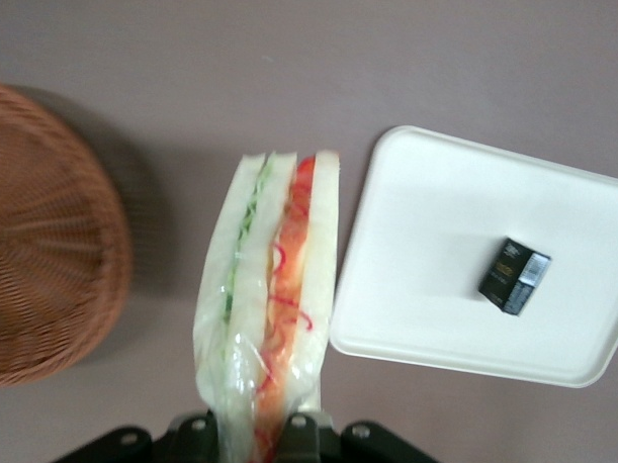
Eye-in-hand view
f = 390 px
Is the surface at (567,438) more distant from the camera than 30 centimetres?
Yes
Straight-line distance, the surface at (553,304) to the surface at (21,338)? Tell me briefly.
It's about 60.7 centimetres.
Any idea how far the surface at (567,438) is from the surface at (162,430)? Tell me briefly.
Somewhere around 55.2 centimetres.
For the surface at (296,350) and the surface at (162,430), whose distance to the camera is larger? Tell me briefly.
It's the surface at (162,430).
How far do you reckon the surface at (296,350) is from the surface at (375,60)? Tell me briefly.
roughly 33.9 centimetres
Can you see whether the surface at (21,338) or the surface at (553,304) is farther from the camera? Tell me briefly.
The more distant is the surface at (553,304).
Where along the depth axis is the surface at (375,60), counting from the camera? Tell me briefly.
38.5 centimetres or so.
